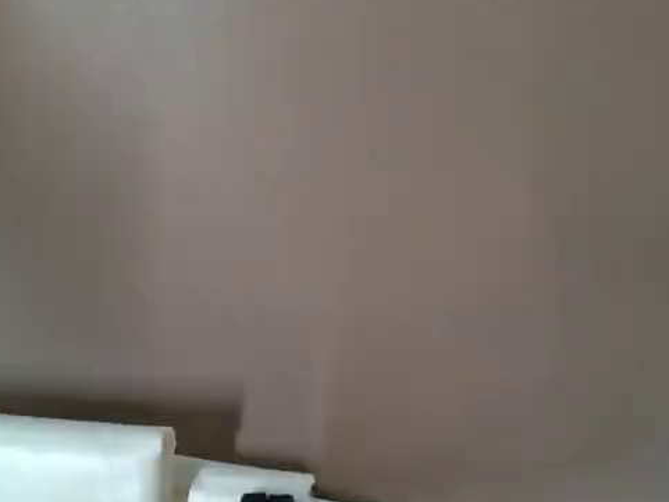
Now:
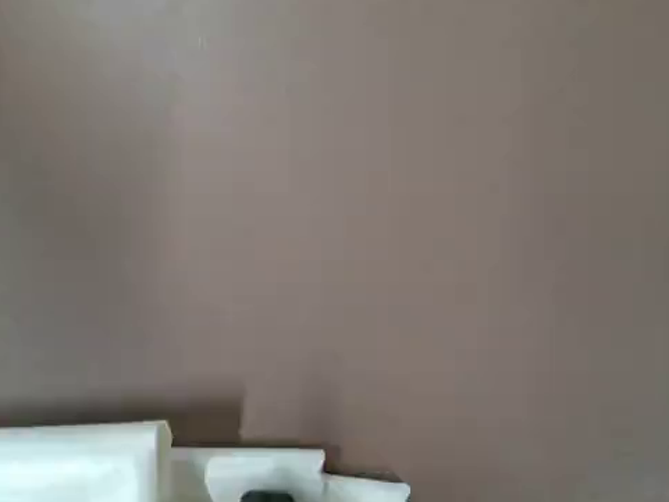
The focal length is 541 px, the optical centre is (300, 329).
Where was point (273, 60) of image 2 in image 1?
[244, 97]
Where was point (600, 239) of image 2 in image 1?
[546, 264]
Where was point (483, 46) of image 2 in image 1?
[438, 83]
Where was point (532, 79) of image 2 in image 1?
[483, 115]
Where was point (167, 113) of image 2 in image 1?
[146, 147]
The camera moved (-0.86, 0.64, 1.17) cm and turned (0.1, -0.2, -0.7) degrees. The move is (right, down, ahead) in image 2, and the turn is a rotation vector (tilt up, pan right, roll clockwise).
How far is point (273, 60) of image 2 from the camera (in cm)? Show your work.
Match in image 1: (244, 97)
Lens distortion: small
With the camera's turn undone = (244, 97) rotated by (-0.1, 0.2, 0.7) degrees = (249, 98)
Parallax in y = 98 - 60 = 38 px
Pixels from centre = 98 - 329 = -231 px
Depth = (focal length × move down - pixels from centre × move ahead) / parallax = (541 × 0.64 - (-231) × 1.17) / 38 = (346.24 - (-270.27)) / 38 = 616.51 / 38 = 16.2 cm
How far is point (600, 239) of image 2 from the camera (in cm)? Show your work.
Match in image 1: (546, 264)
Lens distortion: small
With the camera's turn undone = (546, 264) rotated by (-0.1, 0.2, 0.7) degrees = (549, 268)
Parallax in x = 549 - 600 = -51 px
Pixels from centre = 549 - 300 = 249 px
Depth = (focal length × move right - pixels from centre × move ahead) / parallax = (541 × (-0.86) - 249 × 1.17) / (-51) = (-465.26 - 291.33) / (-51) = -756.59 / (-51) = 14.8 cm
